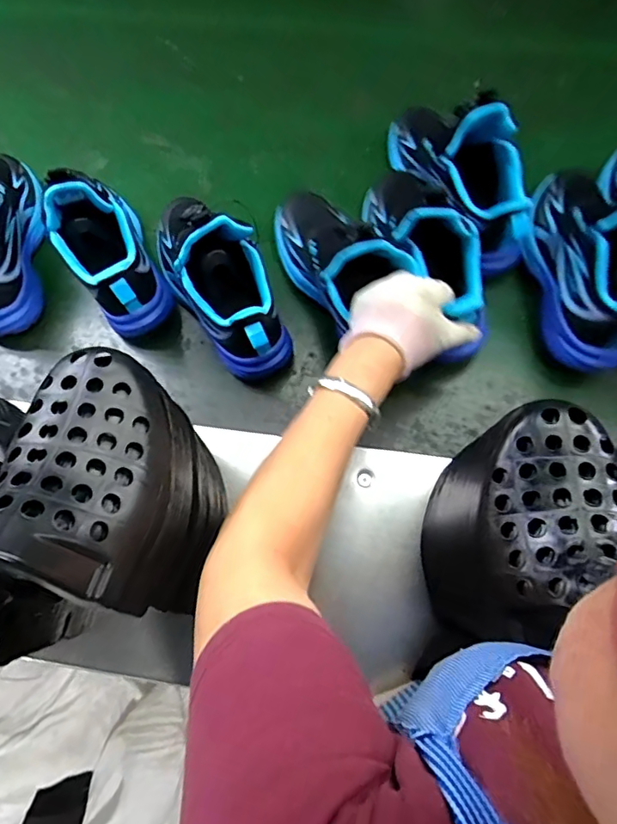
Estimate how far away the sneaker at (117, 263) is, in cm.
53.6
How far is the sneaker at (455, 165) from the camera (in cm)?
54.8
